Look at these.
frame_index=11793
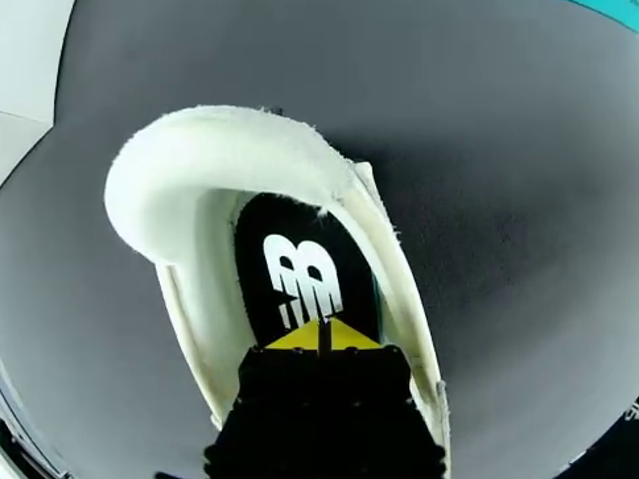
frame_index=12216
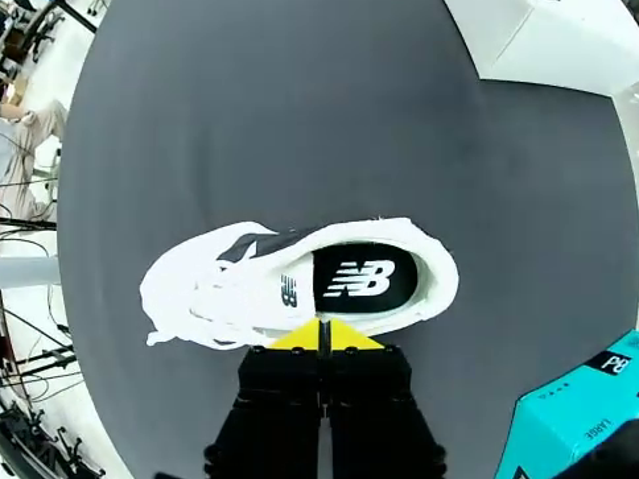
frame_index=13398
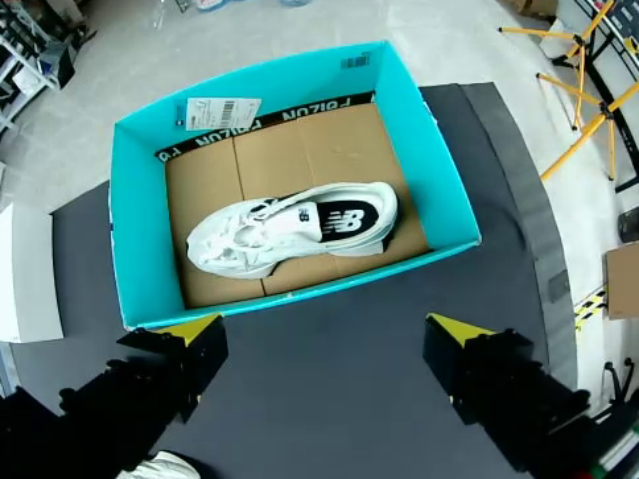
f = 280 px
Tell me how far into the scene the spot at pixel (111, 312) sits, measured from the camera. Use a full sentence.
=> From the lens, the spot at pixel (111, 312) is about 41.3 cm away.
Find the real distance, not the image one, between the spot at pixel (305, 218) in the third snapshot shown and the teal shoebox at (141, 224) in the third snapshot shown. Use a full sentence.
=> The spot at pixel (305, 218) in the third snapshot shown and the teal shoebox at (141, 224) in the third snapshot shown sit about 23.7 cm from each other.
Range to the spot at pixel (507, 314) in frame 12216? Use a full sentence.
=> The estimated depth of the spot at pixel (507, 314) in frame 12216 from the camera is 24.9 cm.
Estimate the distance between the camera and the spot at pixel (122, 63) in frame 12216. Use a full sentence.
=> The range from the camera to the spot at pixel (122, 63) in frame 12216 is 31.2 cm.
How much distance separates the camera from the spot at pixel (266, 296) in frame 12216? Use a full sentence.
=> Along the camera's viewing axis, the spot at pixel (266, 296) in frame 12216 is 18.1 cm out.
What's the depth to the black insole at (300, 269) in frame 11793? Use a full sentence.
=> The picture puts the black insole at (300, 269) in frame 11793 at a depth of 11.6 cm.
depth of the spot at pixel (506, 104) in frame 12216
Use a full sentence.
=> The depth of the spot at pixel (506, 104) in frame 12216 is 24.6 cm.
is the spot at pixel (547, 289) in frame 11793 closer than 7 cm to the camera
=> no
